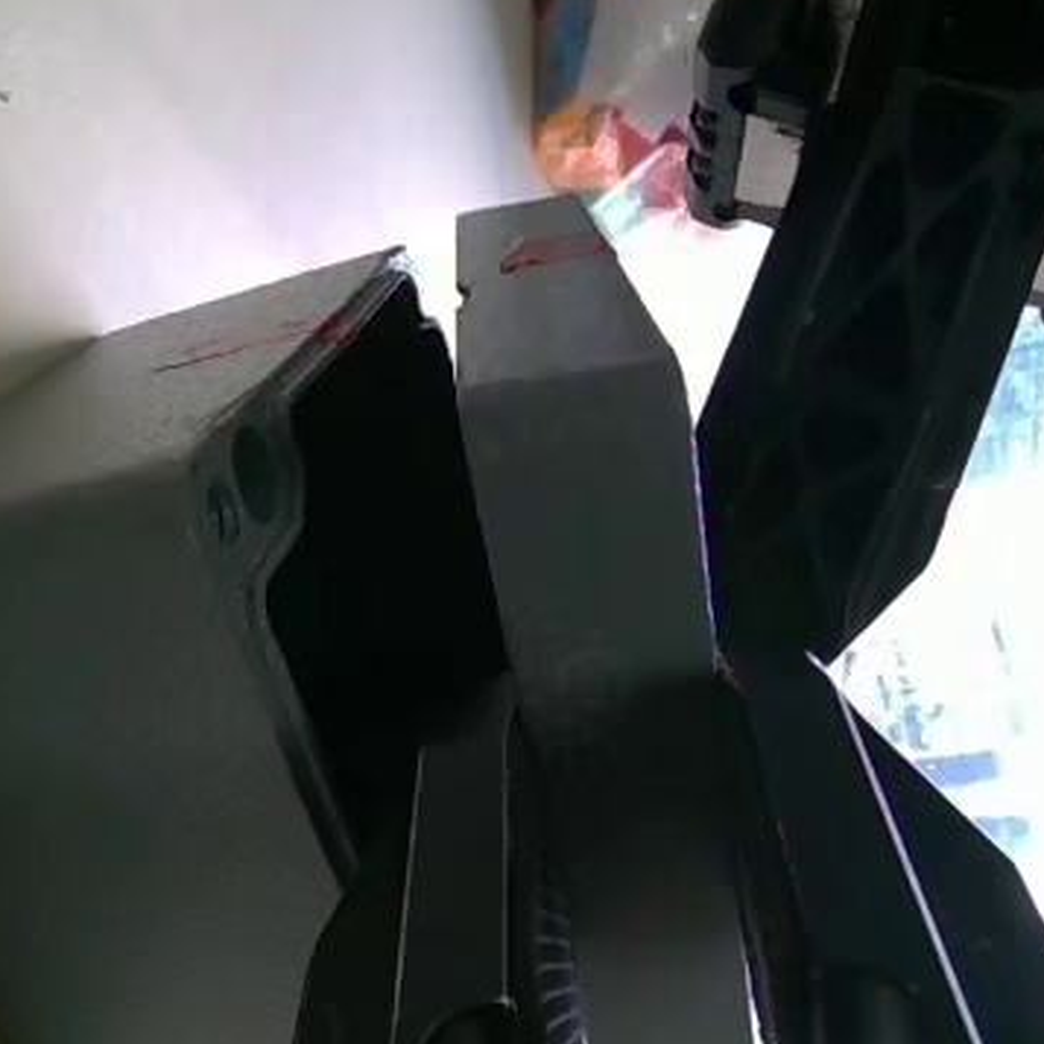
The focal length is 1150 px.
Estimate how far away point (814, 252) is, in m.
0.121
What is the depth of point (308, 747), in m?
0.090
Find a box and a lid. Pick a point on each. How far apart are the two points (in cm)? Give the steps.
Box: at (42, 744), depth ≈ 8.8 cm
Lid: at (571, 451), depth ≈ 7.7 cm
Gap across the image ≈ 4.5 cm
Depth gap = 8.8 − 7.7 = 1.1 cm
Total distance = √(gap across the image² + depth gap²) = √(4.5² + 1.1²) = 4.6 cm
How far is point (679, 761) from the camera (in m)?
0.085
